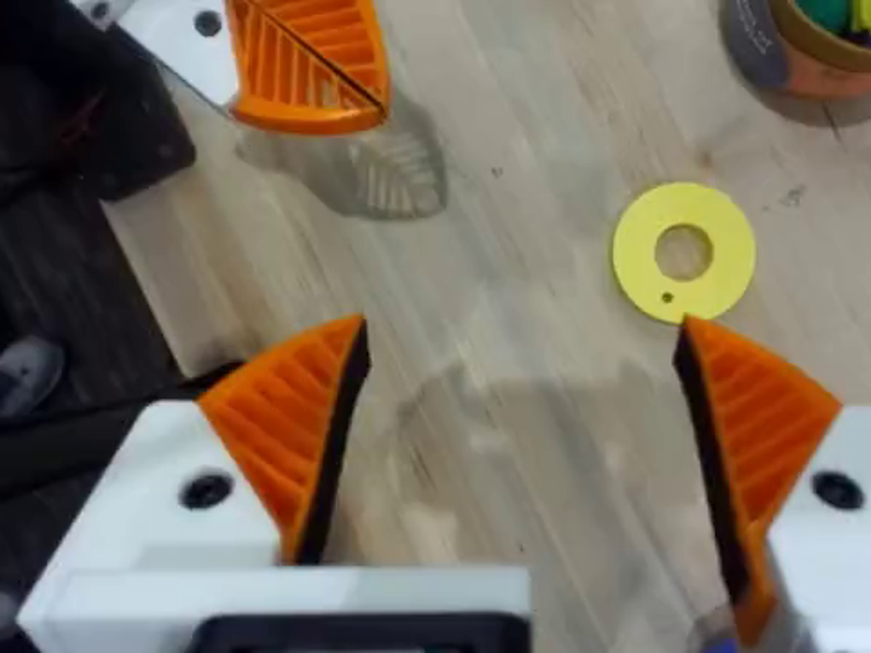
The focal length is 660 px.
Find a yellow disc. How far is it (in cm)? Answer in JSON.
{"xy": [683, 251], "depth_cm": 42.8}
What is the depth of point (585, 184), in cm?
43.2
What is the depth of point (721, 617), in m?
0.422
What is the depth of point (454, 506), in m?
0.426
